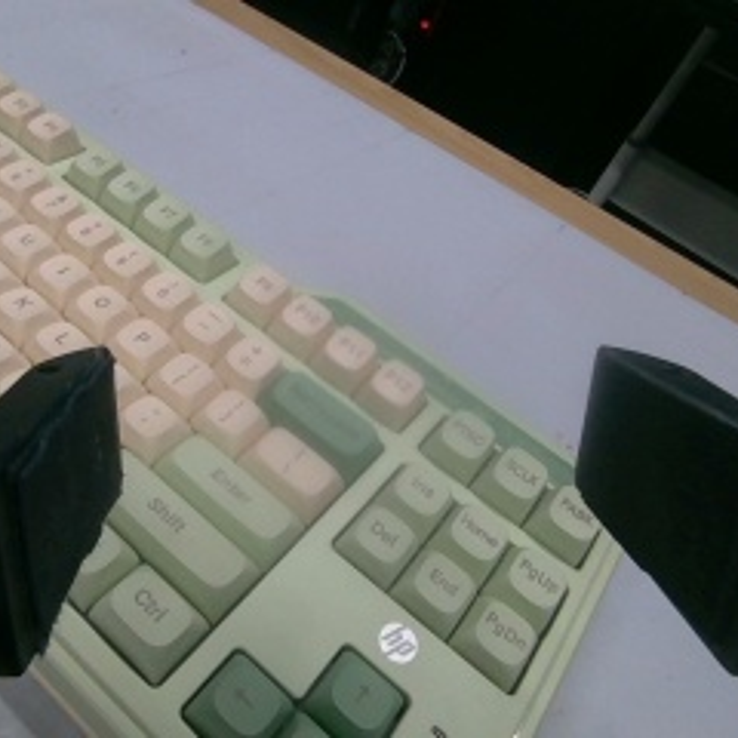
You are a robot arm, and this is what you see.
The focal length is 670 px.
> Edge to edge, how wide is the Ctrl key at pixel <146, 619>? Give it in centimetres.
~2.2 centimetres.
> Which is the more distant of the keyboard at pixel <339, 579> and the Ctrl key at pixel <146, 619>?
The keyboard.
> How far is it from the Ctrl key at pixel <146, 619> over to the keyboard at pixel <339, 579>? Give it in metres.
~0.051 metres.
